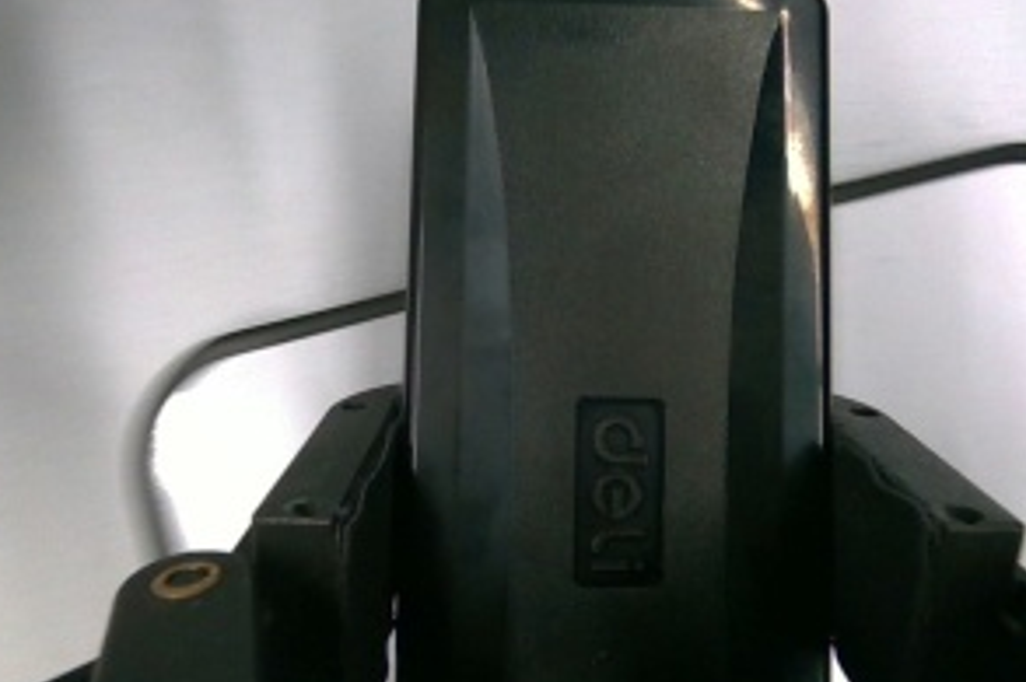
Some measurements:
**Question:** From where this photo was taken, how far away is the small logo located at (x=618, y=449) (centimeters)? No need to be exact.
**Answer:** I'd estimate 8 centimeters.

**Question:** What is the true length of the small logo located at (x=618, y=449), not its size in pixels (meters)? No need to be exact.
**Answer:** Best guess, 0.02 meters.

